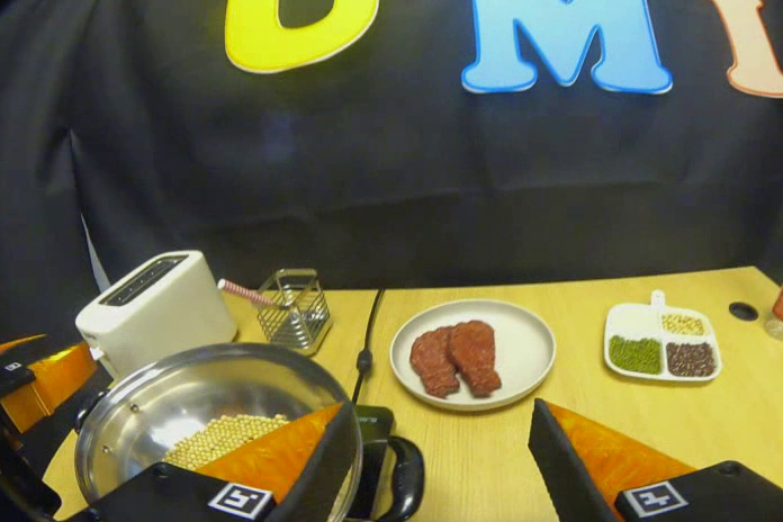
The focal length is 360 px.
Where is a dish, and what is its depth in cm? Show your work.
Position in the image: (523, 333)
Edge pixels: (390, 355), (555, 355)
Span in the image = 555 - 390 = 165 px
True span ≈ 20.5 cm
Distance = focal length * true span / span in the image = 360 * 20.5 / 165 = 44.7 cm
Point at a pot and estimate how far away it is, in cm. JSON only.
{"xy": [213, 381], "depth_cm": 28.1}
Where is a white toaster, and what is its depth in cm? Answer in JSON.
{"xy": [158, 314], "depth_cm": 32.3}
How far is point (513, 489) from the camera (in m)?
0.265
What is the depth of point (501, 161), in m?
0.549
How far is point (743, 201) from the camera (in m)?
0.518
